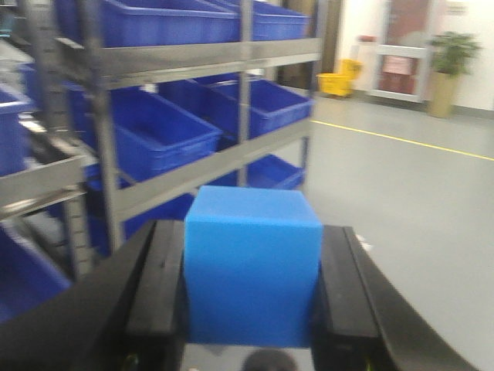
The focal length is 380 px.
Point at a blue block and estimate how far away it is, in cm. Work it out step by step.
Pixel: (253, 282)
Endpoints: (249, 344), (255, 188)
Span in the image = sqrt((255 - 249)^2 + (344 - 188)^2) = 156 px
True span: about 4.1 cm
Depth = focal length * true span / span in the image = 380 * 4.1 / 156 = 10.0 cm
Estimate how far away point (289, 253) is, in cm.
9.0
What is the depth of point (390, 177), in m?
3.100
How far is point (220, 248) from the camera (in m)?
0.090
